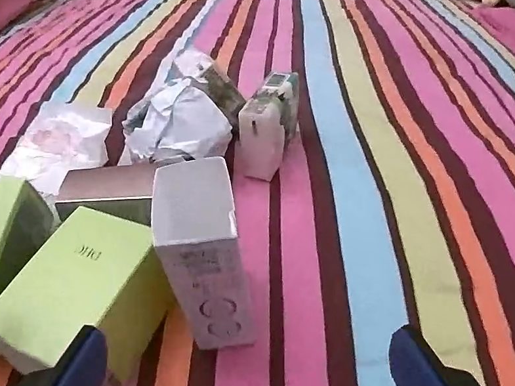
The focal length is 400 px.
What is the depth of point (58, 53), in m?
0.474
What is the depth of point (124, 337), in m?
0.170
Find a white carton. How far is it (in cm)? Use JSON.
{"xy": [193, 204], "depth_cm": 15.1}
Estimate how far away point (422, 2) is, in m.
0.646
